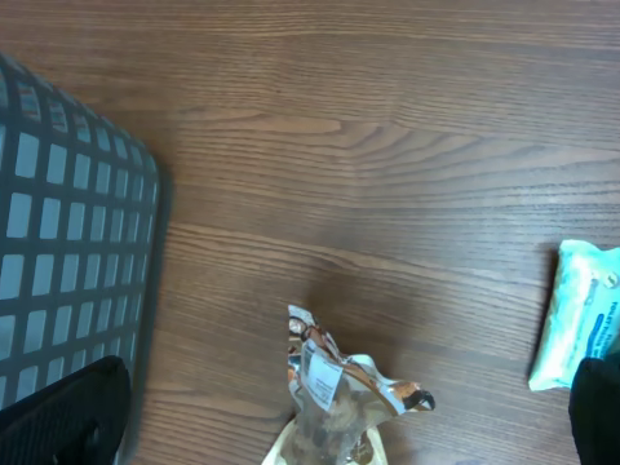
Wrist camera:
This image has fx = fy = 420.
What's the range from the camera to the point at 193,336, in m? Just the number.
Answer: 0.432
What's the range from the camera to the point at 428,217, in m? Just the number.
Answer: 0.377
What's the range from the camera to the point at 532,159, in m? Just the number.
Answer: 0.356
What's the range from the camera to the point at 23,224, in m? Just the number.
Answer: 0.263
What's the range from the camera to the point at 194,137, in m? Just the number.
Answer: 0.447
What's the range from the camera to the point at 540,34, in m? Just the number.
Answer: 0.362
